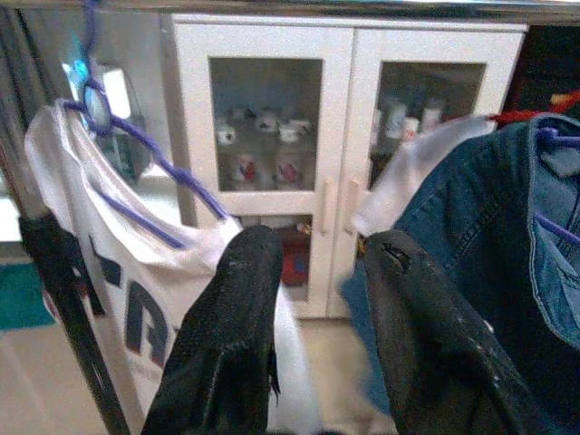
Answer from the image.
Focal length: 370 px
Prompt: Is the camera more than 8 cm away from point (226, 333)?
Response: no

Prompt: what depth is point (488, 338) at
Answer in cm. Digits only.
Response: 6.2

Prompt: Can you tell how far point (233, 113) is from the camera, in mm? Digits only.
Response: 856

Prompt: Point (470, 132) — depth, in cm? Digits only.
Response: 41.6

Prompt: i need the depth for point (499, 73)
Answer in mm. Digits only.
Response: 812

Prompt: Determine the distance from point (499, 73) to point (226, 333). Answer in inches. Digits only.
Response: 37.4

